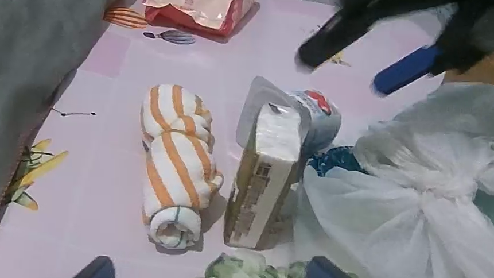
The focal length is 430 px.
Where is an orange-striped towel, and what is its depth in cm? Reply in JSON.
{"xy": [182, 180], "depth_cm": 24.8}
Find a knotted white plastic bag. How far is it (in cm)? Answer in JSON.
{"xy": [459, 201], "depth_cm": 19.7}
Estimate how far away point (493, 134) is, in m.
0.220
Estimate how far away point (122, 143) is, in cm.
30.7
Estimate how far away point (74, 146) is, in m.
0.293
